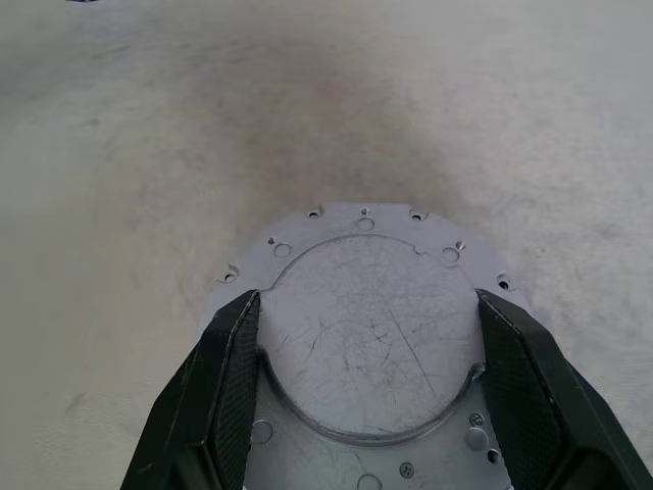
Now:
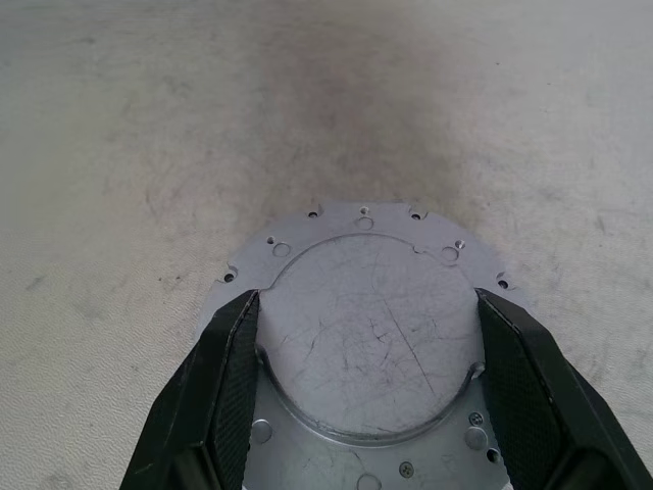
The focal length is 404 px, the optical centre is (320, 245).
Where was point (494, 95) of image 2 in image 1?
[520, 133]
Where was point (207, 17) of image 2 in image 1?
[210, 85]
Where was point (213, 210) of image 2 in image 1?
hidden
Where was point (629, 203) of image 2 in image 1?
out of view
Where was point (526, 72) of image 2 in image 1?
[546, 106]
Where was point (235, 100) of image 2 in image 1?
[255, 168]
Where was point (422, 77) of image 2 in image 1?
[443, 122]
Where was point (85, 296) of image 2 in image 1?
[131, 412]
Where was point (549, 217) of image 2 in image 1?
[612, 258]
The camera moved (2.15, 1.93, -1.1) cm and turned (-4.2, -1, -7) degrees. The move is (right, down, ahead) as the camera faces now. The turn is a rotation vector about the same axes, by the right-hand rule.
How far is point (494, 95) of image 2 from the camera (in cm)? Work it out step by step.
Match in image 1: (520, 133)
Lens distortion: small
Without the rotation = (520, 133) rotated by (4.2, 1, 7) degrees = (548, 126)
Disparity in x = 548 - 494 = 54 px
Pixels from centre = 548 - 320 = 228 px
Depth = (focal length · move right - pixels from centre · move ahead) / disparity = (404 · 2.15 - 228 · (-1.1)) / 54 = (868.6 - (-250.8)) / 54 = 1119.4 / 54 = 20.7 cm
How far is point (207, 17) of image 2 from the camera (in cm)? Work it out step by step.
Match in image 1: (210, 85)
Lens distortion: small
Without the rotation = (210, 85) rotated by (4.2, 1, 7) degrees = (237, 38)
Disparity in x = 237 - 207 = 30 px
Pixels from centre = 237 - 320 = -83 px
Depth = (focal length · move right - pixels from centre · move ahead) / disparity = (404 · 2.15 - (-83) · (-1.1)) / 30 = (868.6 - 91.3) / 30 = 777.3 / 30 = 25.9 cm
